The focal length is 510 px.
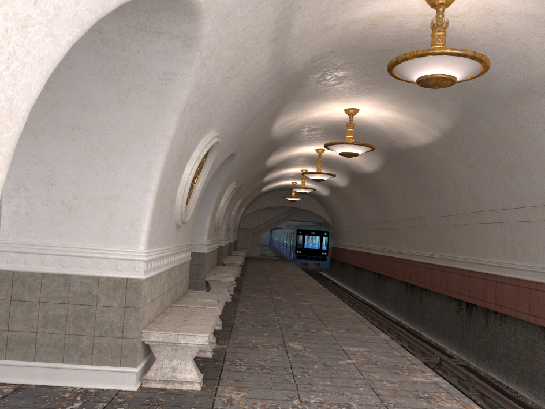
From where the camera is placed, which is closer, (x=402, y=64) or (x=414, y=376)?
(x=402, y=64)

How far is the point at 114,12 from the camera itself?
3.41 meters

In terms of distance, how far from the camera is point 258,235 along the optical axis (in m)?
31.6

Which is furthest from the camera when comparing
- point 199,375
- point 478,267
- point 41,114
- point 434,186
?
point 434,186

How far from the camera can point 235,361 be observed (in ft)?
18.7

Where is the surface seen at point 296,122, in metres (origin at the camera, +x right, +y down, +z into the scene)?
(0.49, -1.69, 10.53)

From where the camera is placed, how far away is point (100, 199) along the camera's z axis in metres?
4.57

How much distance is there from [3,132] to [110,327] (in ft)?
10.1

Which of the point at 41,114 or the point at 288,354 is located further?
the point at 288,354

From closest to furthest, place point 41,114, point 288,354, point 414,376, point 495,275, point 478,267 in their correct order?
point 41,114
point 414,376
point 288,354
point 495,275
point 478,267

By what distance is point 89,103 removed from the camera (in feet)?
14.0

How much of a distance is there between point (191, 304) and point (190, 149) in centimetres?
208

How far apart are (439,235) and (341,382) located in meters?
8.32

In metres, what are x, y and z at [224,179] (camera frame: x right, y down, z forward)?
(-0.96, -0.50, 10.23)

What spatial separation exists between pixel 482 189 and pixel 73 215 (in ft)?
25.4

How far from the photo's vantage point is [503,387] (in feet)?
30.2

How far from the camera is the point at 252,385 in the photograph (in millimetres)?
4864

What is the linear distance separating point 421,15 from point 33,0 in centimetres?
495

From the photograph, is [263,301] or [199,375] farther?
[263,301]

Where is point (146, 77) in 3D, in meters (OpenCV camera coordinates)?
(-0.99, -1.00, 4.05)

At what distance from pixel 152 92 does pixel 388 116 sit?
22.6 ft

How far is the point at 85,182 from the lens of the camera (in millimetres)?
4551

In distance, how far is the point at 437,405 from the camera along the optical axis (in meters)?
4.64
